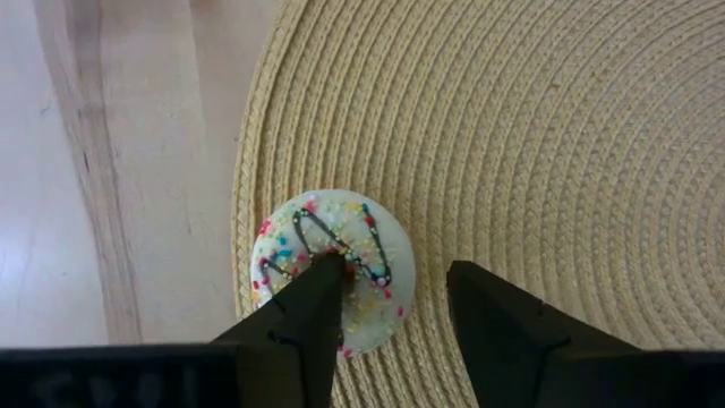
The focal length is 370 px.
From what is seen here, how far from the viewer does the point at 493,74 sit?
0.388 feet

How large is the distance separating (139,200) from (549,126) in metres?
0.14

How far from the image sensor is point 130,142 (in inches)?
4.97

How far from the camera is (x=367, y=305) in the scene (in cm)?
10.1

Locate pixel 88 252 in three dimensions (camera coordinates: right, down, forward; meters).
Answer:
(-0.096, 0.015, 0.127)

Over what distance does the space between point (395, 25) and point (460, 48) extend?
22 millimetres

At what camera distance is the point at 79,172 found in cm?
12.7

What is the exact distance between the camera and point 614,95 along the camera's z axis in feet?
0.38

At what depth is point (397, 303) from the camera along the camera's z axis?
101 millimetres

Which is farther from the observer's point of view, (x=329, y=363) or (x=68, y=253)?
(x=68, y=253)

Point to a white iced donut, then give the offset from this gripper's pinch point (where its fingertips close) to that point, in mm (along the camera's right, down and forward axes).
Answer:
[368, 300], offset (-9, 6, -9)

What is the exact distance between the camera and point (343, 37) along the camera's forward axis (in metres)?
0.12

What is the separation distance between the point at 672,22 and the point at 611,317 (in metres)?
0.10

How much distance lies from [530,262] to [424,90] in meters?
0.07

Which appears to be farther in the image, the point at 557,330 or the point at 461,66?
the point at 461,66

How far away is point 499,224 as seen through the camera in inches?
4.64

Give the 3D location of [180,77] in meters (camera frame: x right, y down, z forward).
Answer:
(-0.064, -0.045, 0.126)

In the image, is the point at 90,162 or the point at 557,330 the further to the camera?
the point at 90,162
